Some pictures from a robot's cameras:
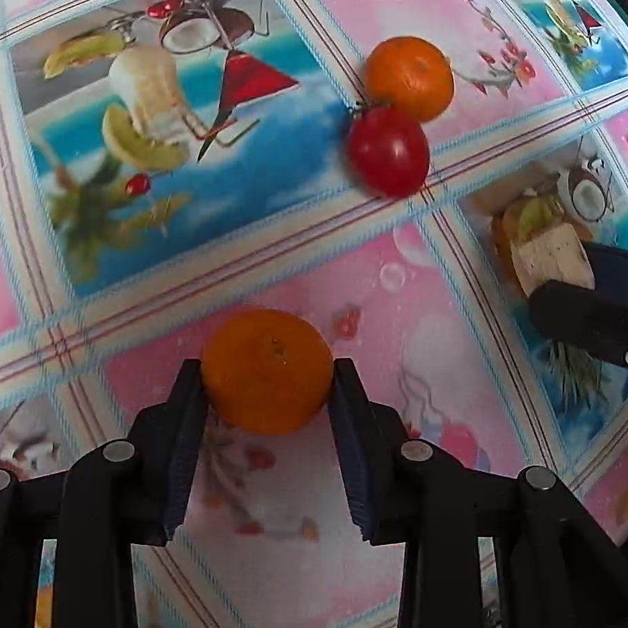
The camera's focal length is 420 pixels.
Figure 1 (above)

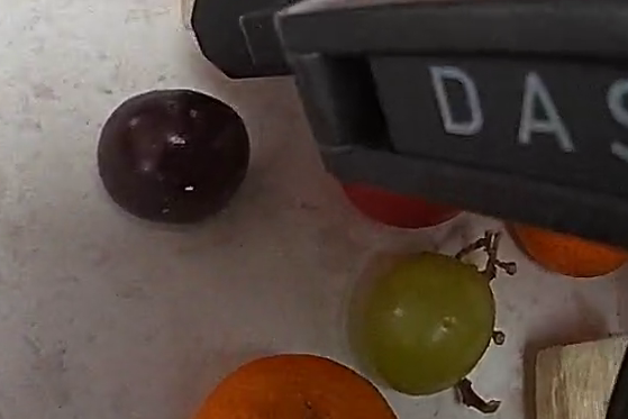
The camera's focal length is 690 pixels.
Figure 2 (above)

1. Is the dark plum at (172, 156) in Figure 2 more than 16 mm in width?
yep
